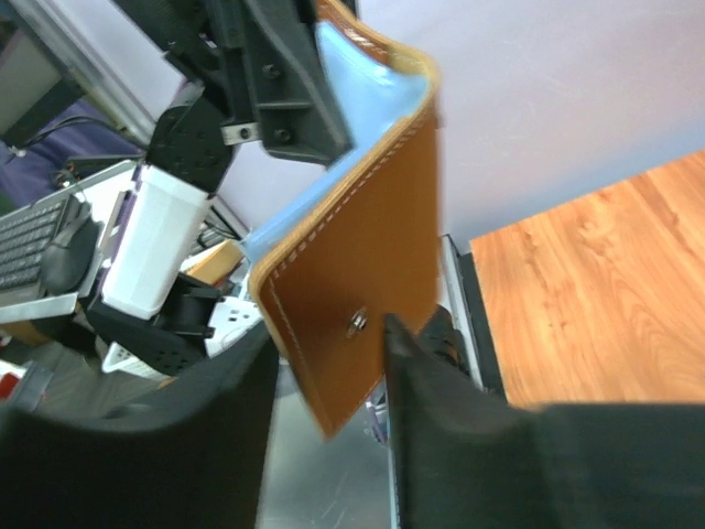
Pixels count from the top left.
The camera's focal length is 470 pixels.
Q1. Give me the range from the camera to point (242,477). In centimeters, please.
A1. Roughly 9.4 centimeters

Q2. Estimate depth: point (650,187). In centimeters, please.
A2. Roughly 64.6 centimeters

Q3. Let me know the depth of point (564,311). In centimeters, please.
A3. Roughly 58.3 centimeters

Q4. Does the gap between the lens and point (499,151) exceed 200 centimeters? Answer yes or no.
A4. No

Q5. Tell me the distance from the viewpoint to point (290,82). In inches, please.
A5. Roughly 8.5 inches

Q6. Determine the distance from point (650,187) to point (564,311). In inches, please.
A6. Roughly 9.0 inches

